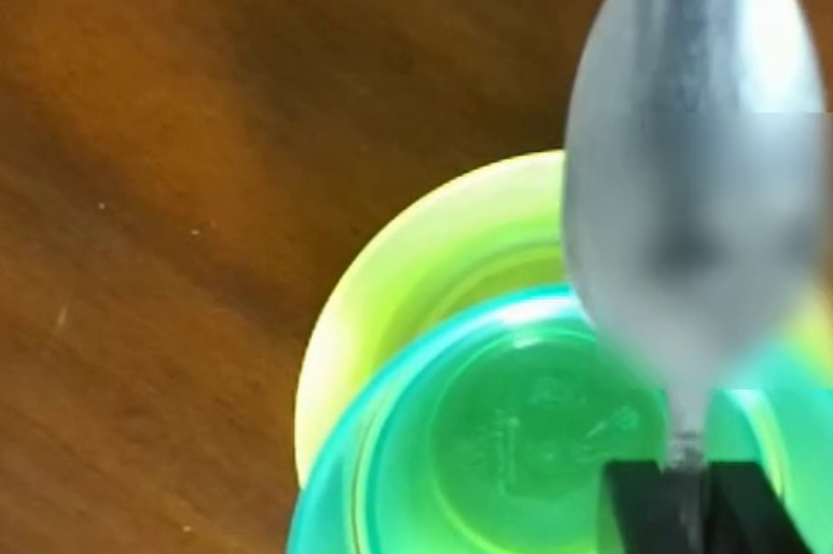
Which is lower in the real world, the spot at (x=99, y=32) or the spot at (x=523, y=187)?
It's the spot at (x=99, y=32).
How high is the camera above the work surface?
The camera is at 314 mm.
